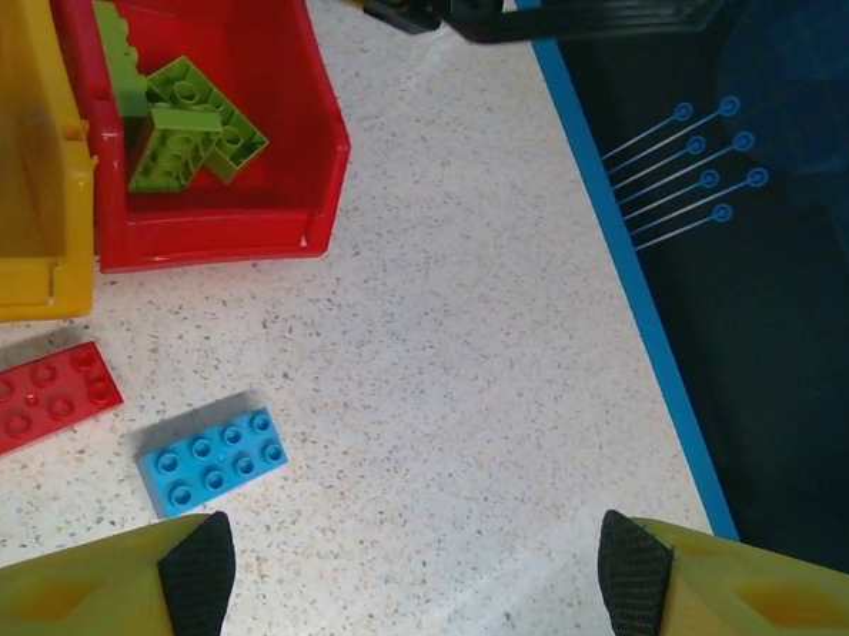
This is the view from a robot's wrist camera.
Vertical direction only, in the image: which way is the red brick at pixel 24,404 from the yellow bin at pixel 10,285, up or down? down
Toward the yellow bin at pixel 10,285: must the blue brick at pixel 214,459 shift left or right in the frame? left
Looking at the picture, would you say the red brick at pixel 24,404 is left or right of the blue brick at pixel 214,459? left
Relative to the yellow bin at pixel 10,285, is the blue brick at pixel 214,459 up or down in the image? down
